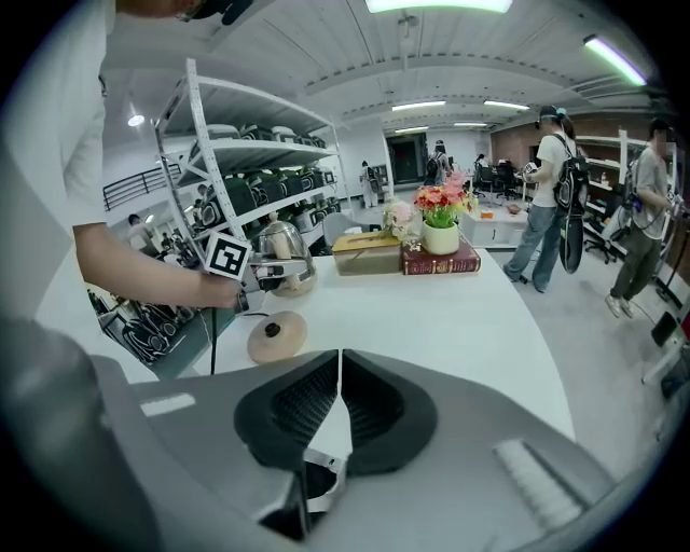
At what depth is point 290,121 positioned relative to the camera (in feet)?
4.470

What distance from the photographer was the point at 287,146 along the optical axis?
1.063 meters

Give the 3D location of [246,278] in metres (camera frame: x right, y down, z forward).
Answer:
(-0.168, 0.015, 0.264)

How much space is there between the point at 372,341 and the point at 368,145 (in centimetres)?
597.0

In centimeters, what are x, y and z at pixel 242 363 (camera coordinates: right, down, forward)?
(-23.8, 22.4, 32.4)

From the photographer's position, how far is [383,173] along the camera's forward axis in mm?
4839

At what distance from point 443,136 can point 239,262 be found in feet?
19.814

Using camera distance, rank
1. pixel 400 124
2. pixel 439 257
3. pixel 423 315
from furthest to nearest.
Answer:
pixel 400 124 > pixel 439 257 > pixel 423 315

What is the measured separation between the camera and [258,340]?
347 mm

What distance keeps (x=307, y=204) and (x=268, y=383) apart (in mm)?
1846

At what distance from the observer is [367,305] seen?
40.9 cm

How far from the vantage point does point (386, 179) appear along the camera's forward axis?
16.117ft

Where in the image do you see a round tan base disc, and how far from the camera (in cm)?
(277, 336), 34.8 cm

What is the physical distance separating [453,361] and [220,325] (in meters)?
1.641

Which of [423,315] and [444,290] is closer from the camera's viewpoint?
[423,315]

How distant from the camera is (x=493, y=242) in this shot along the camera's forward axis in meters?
1.575

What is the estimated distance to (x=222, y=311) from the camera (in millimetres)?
1397

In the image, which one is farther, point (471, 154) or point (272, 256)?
point (471, 154)
